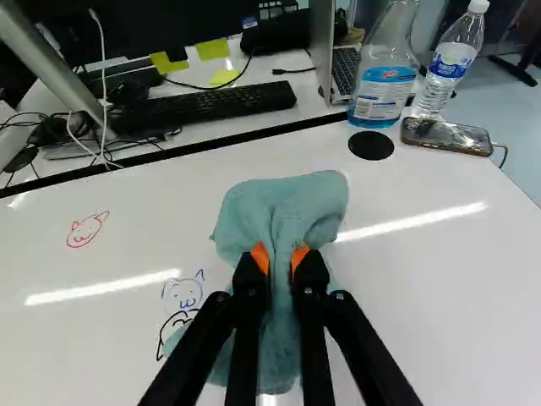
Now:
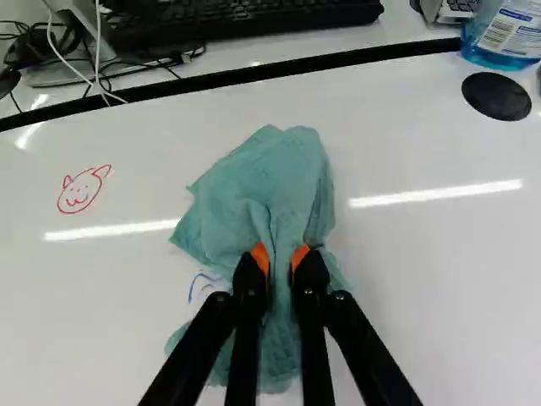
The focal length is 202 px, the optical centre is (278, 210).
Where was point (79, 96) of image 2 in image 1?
[87, 164]
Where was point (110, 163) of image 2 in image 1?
[108, 210]
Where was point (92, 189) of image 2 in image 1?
[94, 229]
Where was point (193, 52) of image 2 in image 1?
[173, 132]
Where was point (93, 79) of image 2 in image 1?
[98, 153]
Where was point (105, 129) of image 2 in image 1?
[106, 187]
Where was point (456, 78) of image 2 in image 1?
[345, 136]
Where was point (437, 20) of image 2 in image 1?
[332, 102]
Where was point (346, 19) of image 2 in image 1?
[274, 106]
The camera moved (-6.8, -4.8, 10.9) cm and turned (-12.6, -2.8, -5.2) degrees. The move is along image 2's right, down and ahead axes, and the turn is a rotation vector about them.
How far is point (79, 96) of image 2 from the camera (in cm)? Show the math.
Match in image 1: (87, 164)
Lens distortion: too large to triangulate
Depth by eye ≈ 32.4 cm
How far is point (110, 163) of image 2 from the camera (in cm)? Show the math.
Match in image 1: (108, 210)
Lens distortion: small
Without the rotation = (108, 210) rotated by (12.6, 2.8, 5.2) degrees = (122, 151)
Parallax in x = 122 - 110 = 12 px
Pixels from centre = 122 - 278 = -156 px
Depth = (focal length · move right - pixels from centre · move ahead) / parallax = (202 · (-6.8) - (-156) · 10.9) / 12 = (-1373.6 - (-1700.4)) / 12 = 326.8 / 12 = 27.2 cm
